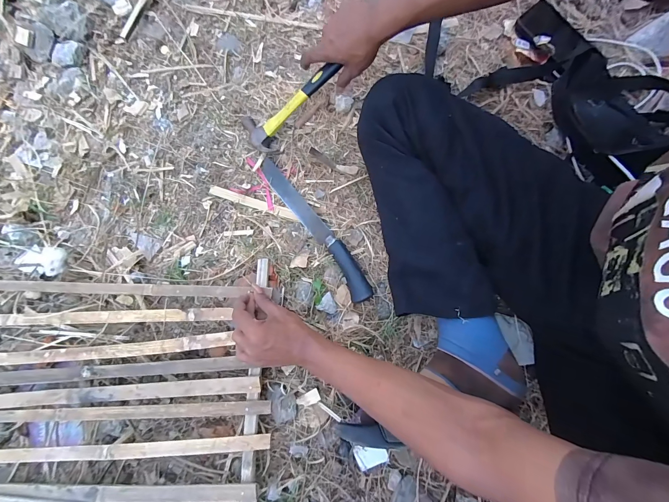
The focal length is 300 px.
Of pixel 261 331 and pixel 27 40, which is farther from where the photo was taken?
pixel 27 40

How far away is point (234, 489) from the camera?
400 mm

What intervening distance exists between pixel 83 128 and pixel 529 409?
912 millimetres

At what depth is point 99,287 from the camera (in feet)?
1.58

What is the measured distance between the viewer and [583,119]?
18.49 inches

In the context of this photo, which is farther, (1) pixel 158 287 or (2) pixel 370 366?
(1) pixel 158 287

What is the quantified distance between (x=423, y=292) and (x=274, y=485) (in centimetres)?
34.9

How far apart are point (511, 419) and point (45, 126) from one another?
876 mm

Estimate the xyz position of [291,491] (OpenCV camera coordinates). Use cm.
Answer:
(-6.1, 34.2, 42.8)

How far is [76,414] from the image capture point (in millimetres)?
443

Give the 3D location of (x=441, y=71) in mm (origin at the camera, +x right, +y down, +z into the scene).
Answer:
(201, -338, 567)

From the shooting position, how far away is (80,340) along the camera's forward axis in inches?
18.90

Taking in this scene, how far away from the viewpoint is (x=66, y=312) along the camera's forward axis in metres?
0.48

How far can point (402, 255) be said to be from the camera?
0.46 metres

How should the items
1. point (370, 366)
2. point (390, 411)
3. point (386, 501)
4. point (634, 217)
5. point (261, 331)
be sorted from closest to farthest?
point (634, 217), point (390, 411), point (370, 366), point (261, 331), point (386, 501)

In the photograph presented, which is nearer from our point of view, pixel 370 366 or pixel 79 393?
pixel 370 366

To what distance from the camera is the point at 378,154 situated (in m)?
0.44

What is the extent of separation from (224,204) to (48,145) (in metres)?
0.38

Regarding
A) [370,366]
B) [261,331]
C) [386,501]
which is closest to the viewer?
[370,366]

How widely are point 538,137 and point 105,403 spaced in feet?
2.73

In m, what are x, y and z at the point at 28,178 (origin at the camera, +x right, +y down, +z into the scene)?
(-0.565, -0.134, 0.556)

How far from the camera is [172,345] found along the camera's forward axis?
45.0cm

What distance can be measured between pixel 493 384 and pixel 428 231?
22.1 cm
